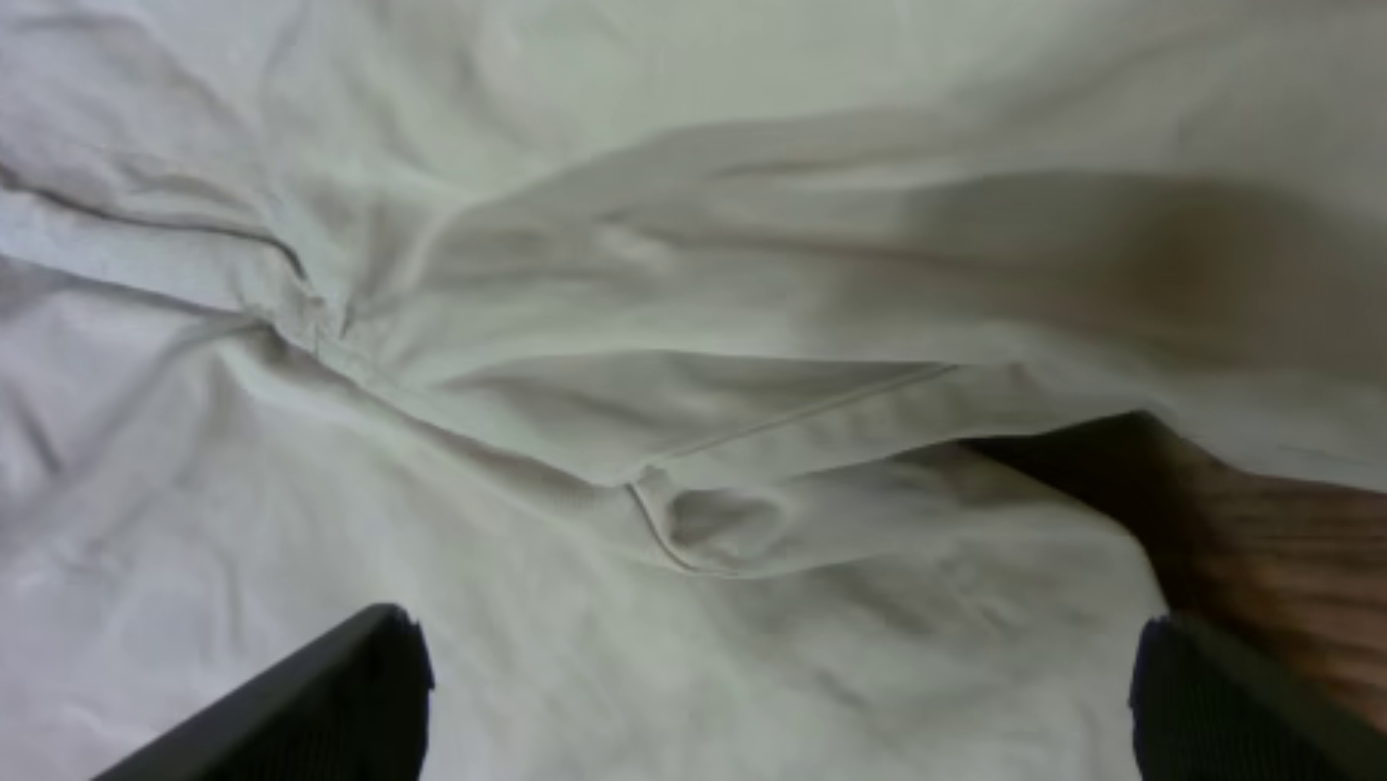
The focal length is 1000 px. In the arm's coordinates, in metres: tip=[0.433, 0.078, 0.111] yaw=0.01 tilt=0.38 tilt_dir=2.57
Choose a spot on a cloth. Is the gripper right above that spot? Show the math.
Cloth: pixel (730, 154)
Where the gripper would land: (953, 361)
Error right in the image ≈ -0.048 m
Error up in the image ≈ 0.038 m
Image right, in the arm's axes = (cos(yaw), sin(yaw)) = (cos(0.01), sin(0.01)) = (1.000, 0.010)
Image up, in the arm's axes = (-sin(yaw), cos(yaw)) = (-0.010, 1.000)
Move = error right · image right + error up · image up = -0.048 · (1.000, 0.010) + 0.038 · (-0.010, 1.000) = (-0.048, 0.038) m
Target = tip + move = (0.433, 0.078) + (-0.048, 0.038) = (0.385, 0.116) m
Length of the move = √((-0.048)² + 0.038²) = 0.061 m
Lined up (within 0.02 m)? 0.061 ≥ 0.02, so no
